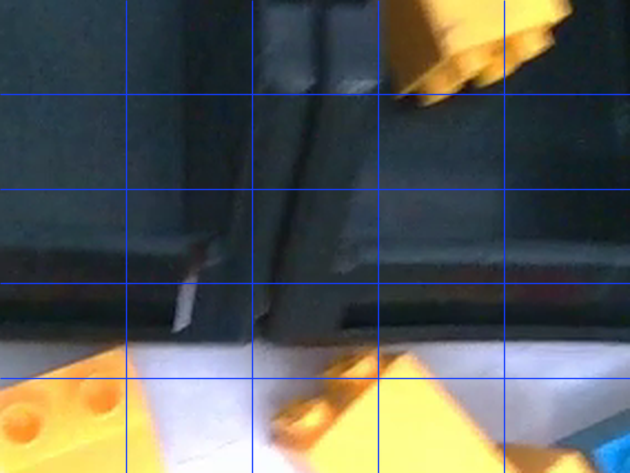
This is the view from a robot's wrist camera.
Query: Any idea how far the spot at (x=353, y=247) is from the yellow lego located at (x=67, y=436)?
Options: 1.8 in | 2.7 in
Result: 2.7 in
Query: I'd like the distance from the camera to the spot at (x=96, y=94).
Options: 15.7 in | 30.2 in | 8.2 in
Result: 8.2 in
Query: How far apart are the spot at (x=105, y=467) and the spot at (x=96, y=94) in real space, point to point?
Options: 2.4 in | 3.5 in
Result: 3.5 in
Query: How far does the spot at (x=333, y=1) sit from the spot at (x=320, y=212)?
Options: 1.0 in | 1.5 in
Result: 1.5 in
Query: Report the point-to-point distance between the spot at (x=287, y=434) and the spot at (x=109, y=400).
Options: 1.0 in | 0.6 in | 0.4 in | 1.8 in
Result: 1.8 in
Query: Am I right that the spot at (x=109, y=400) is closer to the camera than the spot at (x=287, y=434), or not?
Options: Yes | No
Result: Yes
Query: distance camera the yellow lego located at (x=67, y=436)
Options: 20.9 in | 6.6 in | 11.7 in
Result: 6.6 in
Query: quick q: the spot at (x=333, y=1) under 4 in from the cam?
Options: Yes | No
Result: No
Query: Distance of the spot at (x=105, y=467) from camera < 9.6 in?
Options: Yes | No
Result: Yes
